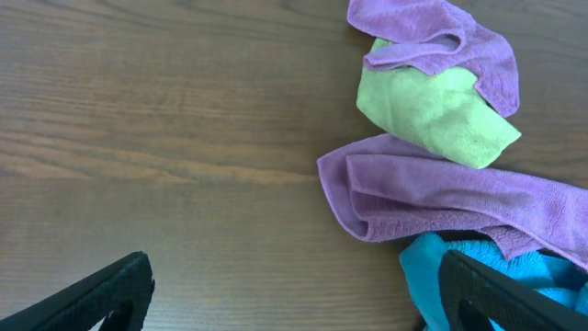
measured depth of pixel (570, 96) (cm):
41
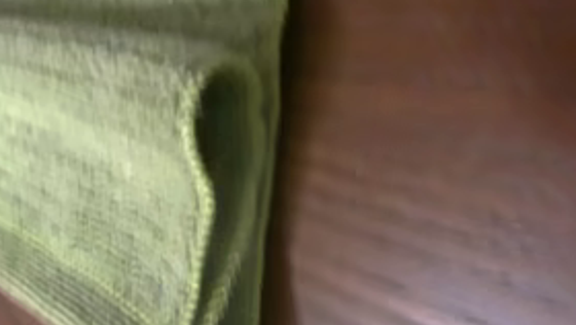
measured depth of pixel (219, 70) (cm):
14
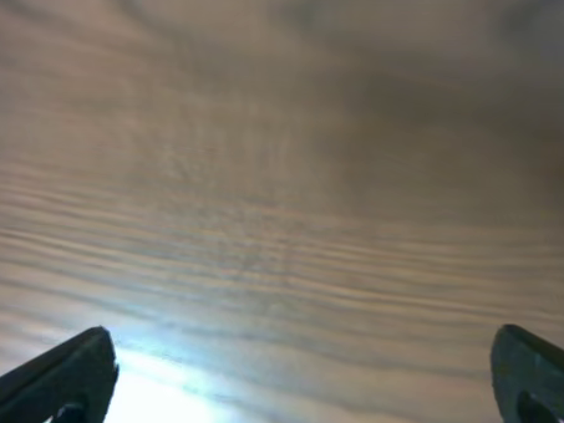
measured depth of pixel (89, 88) (cm):
25
